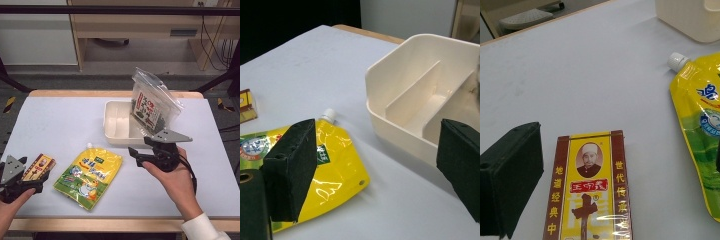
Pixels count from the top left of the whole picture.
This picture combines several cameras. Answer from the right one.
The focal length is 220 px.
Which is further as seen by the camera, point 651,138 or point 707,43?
point 707,43

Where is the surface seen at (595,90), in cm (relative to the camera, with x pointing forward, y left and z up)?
(26.5, 0.5, 3.6)

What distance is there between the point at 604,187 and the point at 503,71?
0.256m

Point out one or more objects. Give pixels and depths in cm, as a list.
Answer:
- red-and-yellow box [592, 190]: 15.6 cm

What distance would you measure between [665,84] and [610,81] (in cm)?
6.7

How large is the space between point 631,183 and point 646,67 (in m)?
0.162

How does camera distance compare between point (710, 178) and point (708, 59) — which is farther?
point (708, 59)

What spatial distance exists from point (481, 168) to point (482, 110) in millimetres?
234

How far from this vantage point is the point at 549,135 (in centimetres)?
22.9

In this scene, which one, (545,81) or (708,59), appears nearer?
(708,59)

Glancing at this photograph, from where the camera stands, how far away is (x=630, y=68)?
0.933ft

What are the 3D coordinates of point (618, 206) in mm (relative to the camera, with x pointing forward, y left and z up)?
(146, -13, -58)

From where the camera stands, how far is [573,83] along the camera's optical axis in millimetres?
282

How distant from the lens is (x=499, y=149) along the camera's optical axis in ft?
0.250

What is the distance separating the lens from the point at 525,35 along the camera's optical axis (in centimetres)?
39.6

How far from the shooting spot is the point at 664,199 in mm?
166

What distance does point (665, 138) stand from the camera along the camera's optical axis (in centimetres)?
20.4

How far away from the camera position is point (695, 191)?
0.166m
